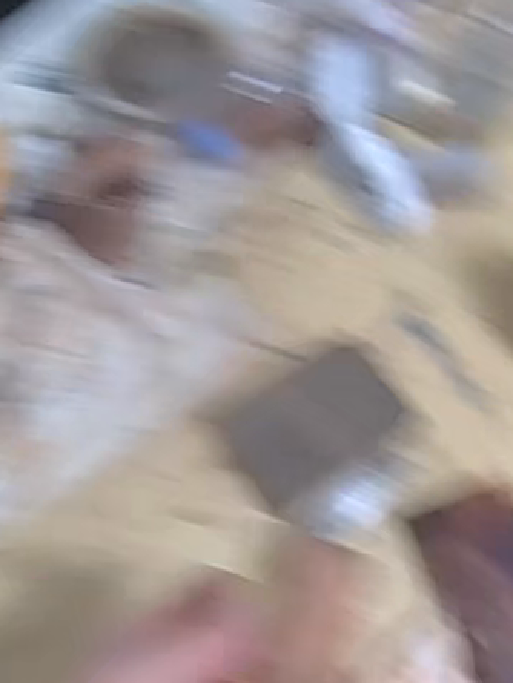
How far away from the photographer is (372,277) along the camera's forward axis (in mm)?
622

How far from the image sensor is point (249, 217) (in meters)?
0.638

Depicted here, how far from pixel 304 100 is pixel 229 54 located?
0.078m

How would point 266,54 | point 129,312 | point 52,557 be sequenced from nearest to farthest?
point 52,557, point 129,312, point 266,54

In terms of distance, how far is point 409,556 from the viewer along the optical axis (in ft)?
1.770

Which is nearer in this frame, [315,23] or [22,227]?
[22,227]

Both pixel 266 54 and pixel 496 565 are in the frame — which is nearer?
pixel 496 565

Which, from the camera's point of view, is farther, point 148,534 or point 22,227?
point 22,227

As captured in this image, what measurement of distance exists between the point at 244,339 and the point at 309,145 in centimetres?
16.2

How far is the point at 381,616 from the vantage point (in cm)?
52.0

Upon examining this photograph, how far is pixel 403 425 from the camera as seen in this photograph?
0.566 m

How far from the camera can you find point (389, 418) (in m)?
0.568

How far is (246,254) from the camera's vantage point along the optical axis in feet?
2.052

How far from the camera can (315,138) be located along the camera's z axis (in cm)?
65.2

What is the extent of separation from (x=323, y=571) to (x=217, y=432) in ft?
0.724

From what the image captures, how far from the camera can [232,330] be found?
596 millimetres

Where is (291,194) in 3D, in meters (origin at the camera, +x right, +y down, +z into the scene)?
(0.025, -0.106, 0.646)

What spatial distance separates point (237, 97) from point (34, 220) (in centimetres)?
17.9

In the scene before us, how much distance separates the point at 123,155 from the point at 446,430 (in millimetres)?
268

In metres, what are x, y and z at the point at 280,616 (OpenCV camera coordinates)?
(0.008, 0.099, 0.346)

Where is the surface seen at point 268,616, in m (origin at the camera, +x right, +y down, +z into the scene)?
(0.004, 0.099, 0.346)

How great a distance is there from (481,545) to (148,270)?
10.66 inches

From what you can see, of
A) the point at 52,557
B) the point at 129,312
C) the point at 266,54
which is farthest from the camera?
the point at 266,54
